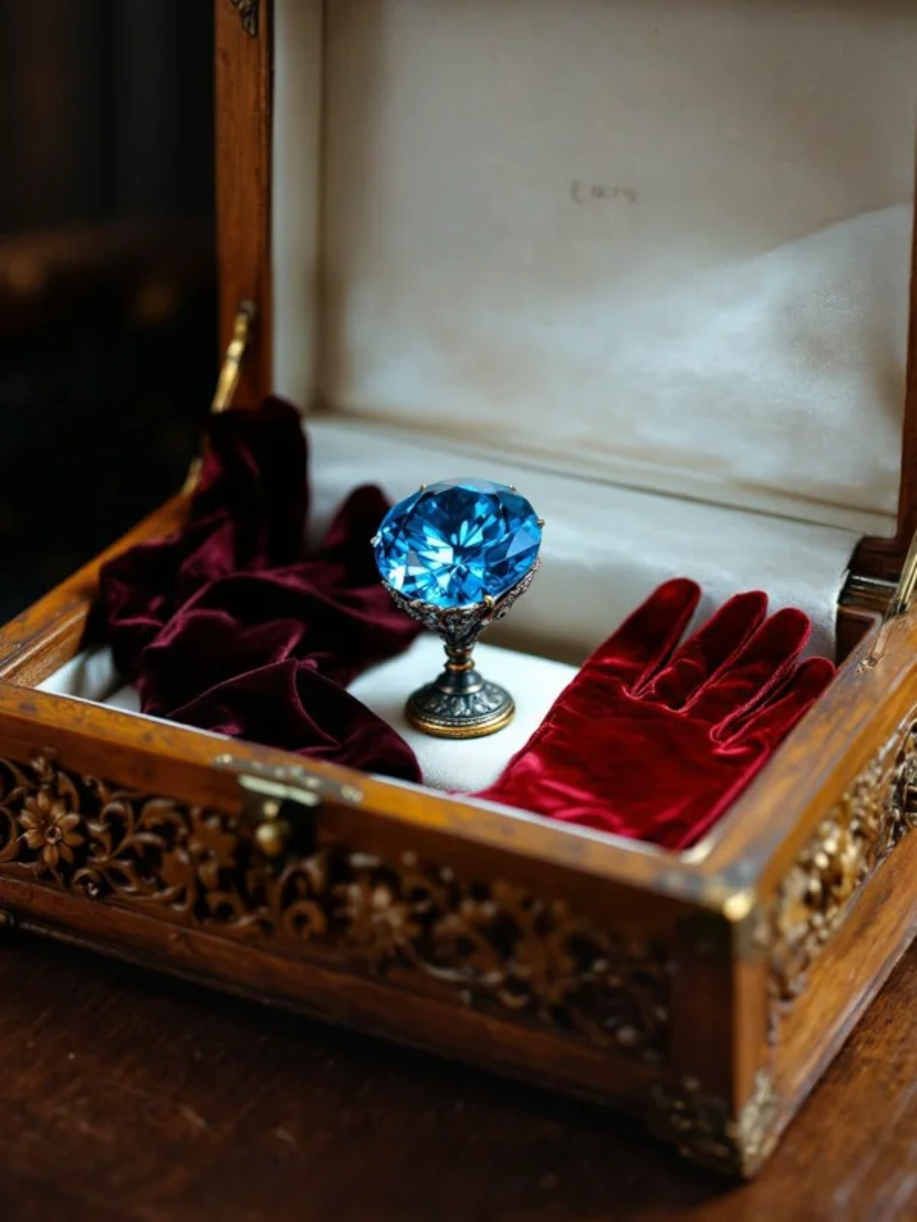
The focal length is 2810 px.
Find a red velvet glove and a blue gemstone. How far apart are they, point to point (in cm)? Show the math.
Red velvet glove: at (668, 718), depth ≈ 134.2 cm
Blue gemstone: at (457, 543), depth ≈ 135.2 cm
Gap in the image plane ≈ 13.1 cm
Depth gap = 135.2 − 134.2 = 1.0 cm
Total distance = √(gap in the image plane² + depth gap²) = √(13.1² + 1.0²) = 13.1 cm
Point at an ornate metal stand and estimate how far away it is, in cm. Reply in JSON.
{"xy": [460, 672], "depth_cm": 139.8}
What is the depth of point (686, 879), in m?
1.15
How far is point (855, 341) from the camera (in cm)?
141.4
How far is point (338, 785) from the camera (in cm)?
120.7
